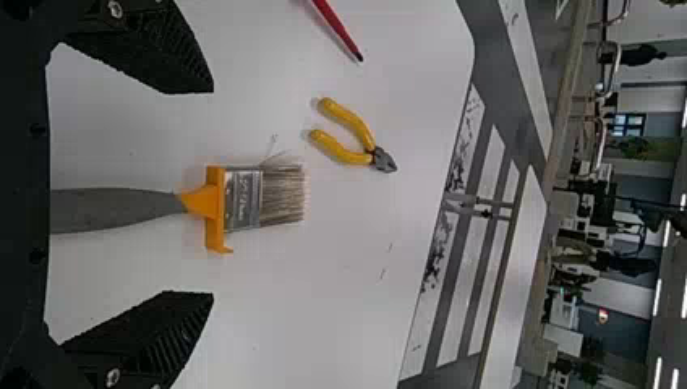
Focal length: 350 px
Question: Need depth of the point at (519,112) from the camera. (in centimetres)
Answer: 396 cm

Question: Which object, the point at (517,167) or the point at (409,198), has more distance to the camera?
Answer: the point at (517,167)

Question: Is the point at (256,201) more distant from the camera than 53 cm?
Answer: no

Question: What's the depth of the point at (132,180) in this frame, in centimetres?
Answer: 22 cm

